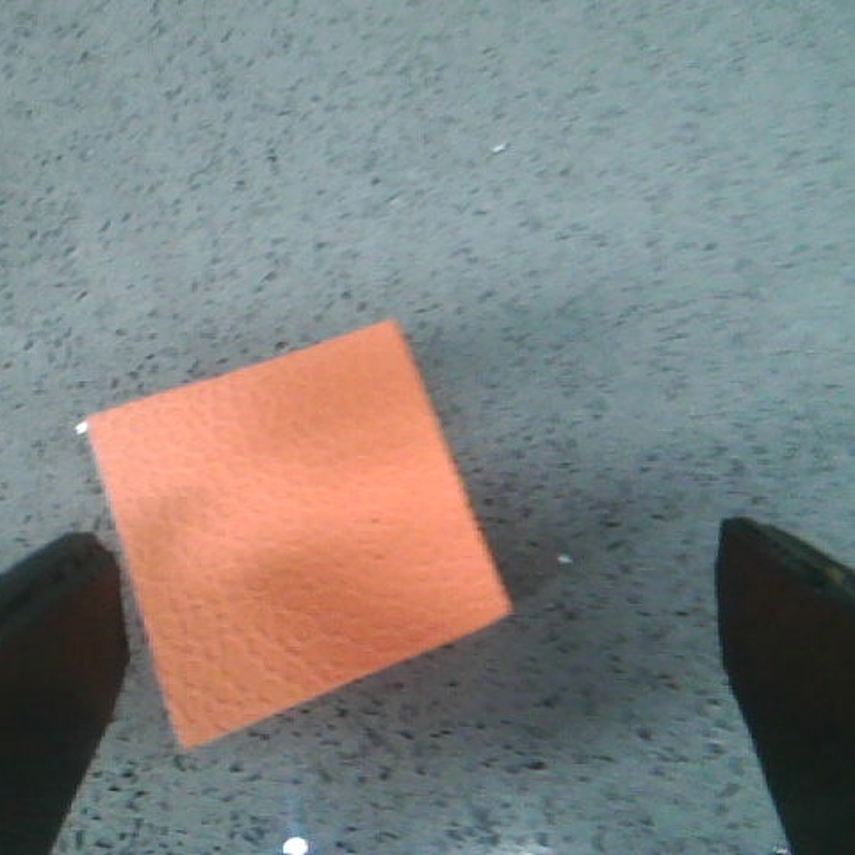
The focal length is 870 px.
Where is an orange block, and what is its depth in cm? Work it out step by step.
Location: (298, 529)
Edge pixels: (134, 584), (451, 460)
Span in the image = sqrt((451 - 134)^2 + (584 - 460)^2) = 340 px
Physical span: about 5.8 cm
Distance from the camera = focal length * physical span / span in the image = 870 * 5.8 / 340 = 14.8 cm
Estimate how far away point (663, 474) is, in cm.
22.4
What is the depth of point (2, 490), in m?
0.210
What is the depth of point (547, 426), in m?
0.226
